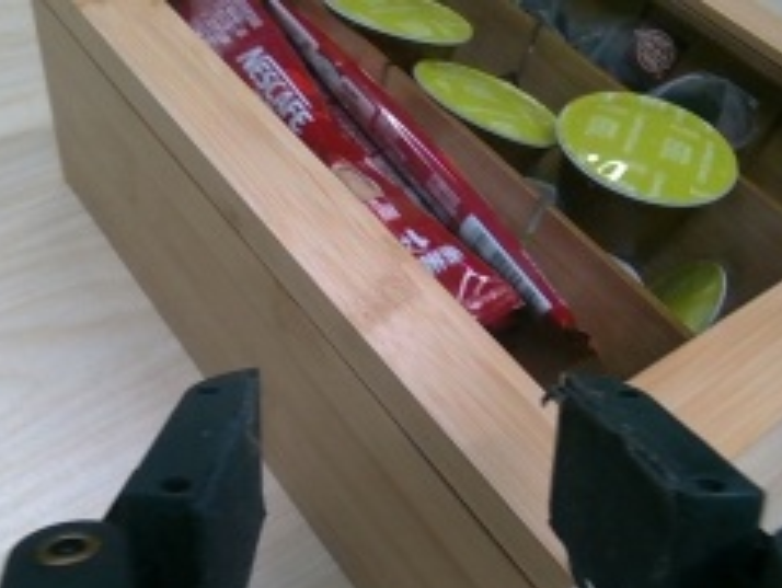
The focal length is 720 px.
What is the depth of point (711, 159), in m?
0.21
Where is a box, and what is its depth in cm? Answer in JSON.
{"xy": [363, 445], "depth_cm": 16.1}
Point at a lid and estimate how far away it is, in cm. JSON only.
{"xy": [639, 142], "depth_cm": 20.7}
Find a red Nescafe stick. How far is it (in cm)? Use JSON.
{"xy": [392, 129], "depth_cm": 20.3}
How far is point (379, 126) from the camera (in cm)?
20.4
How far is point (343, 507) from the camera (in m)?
0.18
